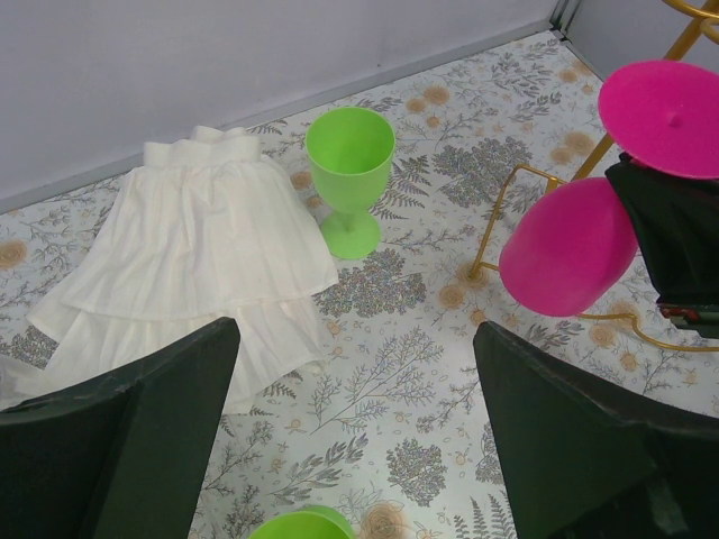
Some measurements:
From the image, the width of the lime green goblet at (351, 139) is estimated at 6.8 cm.
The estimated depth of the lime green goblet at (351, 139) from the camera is 44.2 cm.
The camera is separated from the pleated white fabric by 47.5 cm.
